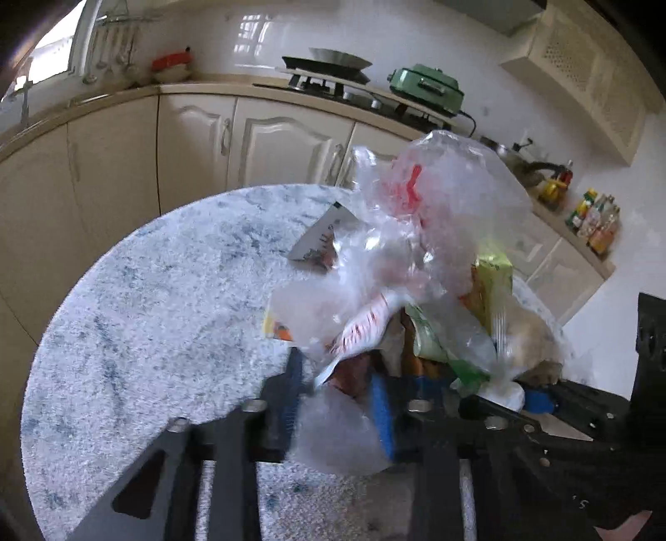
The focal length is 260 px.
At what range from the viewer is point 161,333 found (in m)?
0.138

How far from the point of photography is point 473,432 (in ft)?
0.188

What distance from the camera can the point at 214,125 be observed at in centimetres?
68.7

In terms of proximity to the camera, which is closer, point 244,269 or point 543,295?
point 244,269

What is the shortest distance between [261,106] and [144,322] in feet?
2.405

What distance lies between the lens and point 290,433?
0.222 ft

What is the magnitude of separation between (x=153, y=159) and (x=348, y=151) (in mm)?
830

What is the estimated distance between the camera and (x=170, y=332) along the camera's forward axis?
0.141m

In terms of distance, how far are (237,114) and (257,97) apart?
0.295 feet

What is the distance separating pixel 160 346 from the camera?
0.133 metres

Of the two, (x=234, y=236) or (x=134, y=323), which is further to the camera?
(x=234, y=236)

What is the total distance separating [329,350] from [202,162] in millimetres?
947

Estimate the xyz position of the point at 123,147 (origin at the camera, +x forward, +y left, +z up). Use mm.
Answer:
(643, 764, 511)

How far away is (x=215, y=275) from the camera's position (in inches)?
7.23

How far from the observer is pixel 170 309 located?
15.2 centimetres

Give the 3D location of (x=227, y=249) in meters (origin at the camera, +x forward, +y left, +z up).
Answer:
(0.205, 0.085, 0.029)

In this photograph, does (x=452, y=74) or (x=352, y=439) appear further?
(x=452, y=74)
